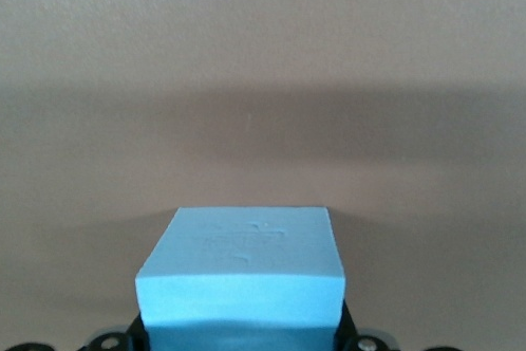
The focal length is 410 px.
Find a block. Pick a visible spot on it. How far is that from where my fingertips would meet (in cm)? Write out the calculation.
Where the fingertips would meet: at (252, 306), depth ≈ 16.4 cm
Block: at (240, 287), depth ≈ 11.7 cm
Ahead = object depth - fingertip depth = 11.7 - 16.4 = -4.7 cm
Right of the fingertips ≈ 0.0 cm
Down from the fingertips ≈ -2.2 cm
Total distance = √(ahead² + right² + down²) = √((-4.7)² + 0.0² + (-2.2)²) = 5.2 cm
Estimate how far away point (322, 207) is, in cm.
17.2
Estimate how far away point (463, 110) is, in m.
0.164
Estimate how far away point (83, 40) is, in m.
0.153
